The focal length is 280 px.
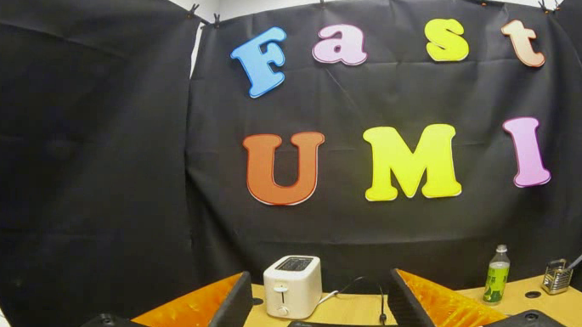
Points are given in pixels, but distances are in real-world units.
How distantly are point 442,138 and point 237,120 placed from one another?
31.03 inches

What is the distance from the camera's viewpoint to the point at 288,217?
3.189ft

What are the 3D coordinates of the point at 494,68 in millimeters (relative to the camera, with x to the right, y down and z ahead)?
(796, -434, 791)

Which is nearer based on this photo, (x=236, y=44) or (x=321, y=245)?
(x=321, y=245)

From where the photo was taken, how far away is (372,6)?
3.198 feet

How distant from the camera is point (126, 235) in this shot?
0.762 meters

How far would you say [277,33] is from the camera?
42.20 inches

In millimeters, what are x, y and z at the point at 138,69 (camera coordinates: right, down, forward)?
(-595, -397, 861)

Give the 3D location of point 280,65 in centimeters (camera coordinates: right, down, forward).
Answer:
(-5.0, -45.4, 105.0)

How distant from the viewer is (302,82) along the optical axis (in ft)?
3.330

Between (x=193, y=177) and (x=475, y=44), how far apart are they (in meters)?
1.348

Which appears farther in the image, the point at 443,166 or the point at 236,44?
the point at 236,44

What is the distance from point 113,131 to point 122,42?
38.7 centimetres

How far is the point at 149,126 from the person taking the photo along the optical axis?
910 mm

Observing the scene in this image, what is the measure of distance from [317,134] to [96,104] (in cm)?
80.1

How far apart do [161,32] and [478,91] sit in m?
1.325

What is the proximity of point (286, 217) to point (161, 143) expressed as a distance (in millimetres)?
567

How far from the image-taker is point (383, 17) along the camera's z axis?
3.144 feet

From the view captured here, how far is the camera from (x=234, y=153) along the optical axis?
3.470 feet

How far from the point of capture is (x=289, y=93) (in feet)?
3.365
